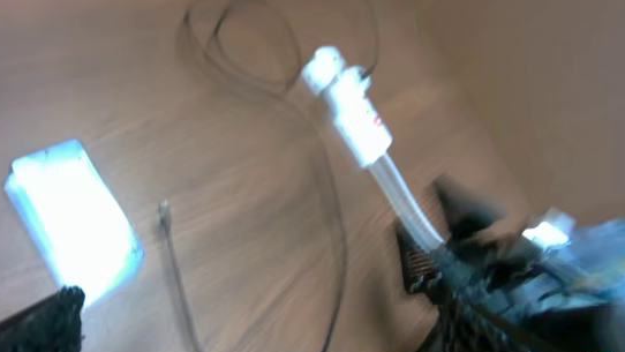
Query: How far does the bright phone @ [74, 217] sit from the gripper fingertips?
Result: about 0.365 m
